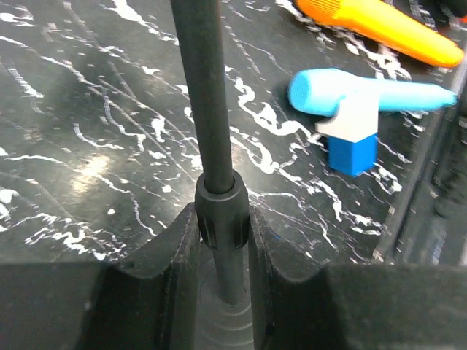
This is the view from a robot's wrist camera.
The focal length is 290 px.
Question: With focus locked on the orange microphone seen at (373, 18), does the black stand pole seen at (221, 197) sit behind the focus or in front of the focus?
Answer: in front of the focus

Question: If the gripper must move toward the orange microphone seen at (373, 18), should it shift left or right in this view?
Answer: right

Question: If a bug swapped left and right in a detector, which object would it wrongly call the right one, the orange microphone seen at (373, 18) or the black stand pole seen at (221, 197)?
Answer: the black stand pole

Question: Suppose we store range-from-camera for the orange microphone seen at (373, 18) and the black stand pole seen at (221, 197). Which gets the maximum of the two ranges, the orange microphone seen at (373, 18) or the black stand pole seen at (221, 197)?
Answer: the orange microphone

